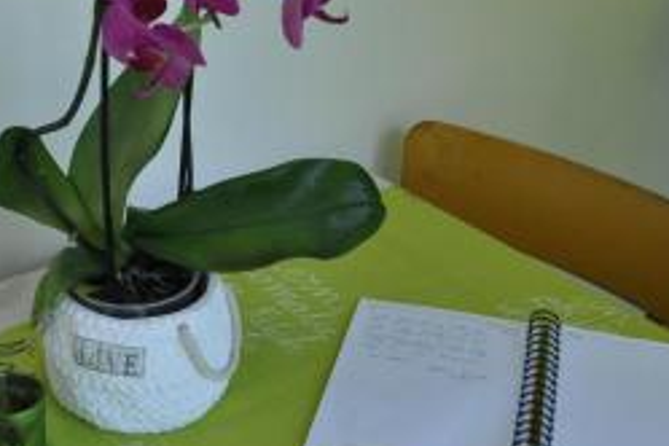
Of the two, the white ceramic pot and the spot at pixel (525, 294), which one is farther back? The spot at pixel (525, 294)
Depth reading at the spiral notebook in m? Approximately 1.08m
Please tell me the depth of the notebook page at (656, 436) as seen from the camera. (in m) Approximately 1.07m
